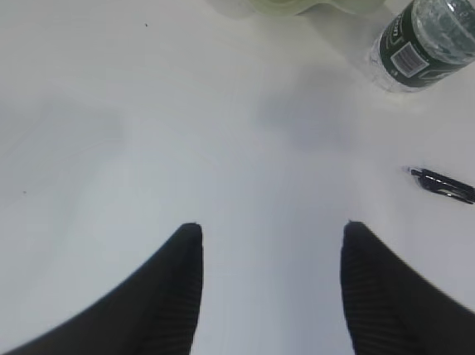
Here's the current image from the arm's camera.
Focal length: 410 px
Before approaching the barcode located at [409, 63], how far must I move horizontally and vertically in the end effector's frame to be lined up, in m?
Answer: Right 0.100 metres, up 0.022 metres.
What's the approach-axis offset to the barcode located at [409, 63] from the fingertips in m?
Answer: 0.195 metres.
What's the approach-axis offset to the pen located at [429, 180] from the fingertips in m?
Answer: 0.204 metres.
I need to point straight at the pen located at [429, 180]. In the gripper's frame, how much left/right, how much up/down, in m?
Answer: Right 0.132 metres, down 0.076 metres.
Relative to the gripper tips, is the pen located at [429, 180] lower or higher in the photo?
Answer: Higher.
